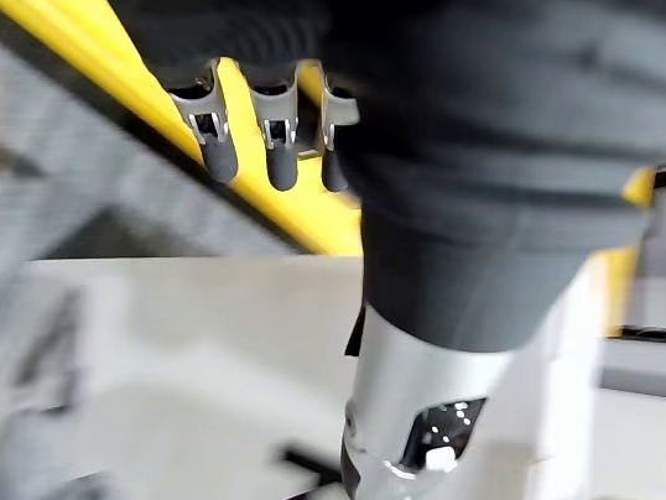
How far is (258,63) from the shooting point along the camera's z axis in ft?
0.263

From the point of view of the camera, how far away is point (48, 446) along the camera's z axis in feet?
1.066

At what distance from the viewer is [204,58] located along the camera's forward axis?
85 millimetres

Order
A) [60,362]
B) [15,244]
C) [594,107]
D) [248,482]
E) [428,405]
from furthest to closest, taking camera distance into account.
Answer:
[15,244]
[60,362]
[248,482]
[428,405]
[594,107]

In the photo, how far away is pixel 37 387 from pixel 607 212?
50.1 cm

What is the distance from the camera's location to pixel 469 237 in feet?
0.190

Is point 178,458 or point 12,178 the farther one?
point 12,178

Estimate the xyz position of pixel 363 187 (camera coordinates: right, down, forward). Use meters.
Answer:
(0.005, -0.011, 0.068)

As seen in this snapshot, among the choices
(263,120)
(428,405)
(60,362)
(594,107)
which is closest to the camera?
(594,107)

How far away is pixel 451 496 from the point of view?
0.510 ft

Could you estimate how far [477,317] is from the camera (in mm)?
66

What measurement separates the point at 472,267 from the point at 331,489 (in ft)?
0.564

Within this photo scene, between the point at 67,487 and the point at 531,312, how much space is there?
38.3cm

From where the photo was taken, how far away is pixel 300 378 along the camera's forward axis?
0.222 metres

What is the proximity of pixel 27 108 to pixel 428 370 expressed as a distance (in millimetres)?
641

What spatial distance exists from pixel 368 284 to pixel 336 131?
32 millimetres

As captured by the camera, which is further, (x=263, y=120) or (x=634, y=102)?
(x=263, y=120)

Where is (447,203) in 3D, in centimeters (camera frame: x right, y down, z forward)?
(1.7, -0.7, 5.7)

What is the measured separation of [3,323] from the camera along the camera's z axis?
1.550 ft

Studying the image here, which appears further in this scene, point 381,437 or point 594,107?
point 381,437

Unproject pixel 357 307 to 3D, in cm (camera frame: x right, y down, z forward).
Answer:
(1.4, 3.5, 22.4)

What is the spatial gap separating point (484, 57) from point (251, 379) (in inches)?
9.19

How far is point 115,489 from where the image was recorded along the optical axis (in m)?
0.260
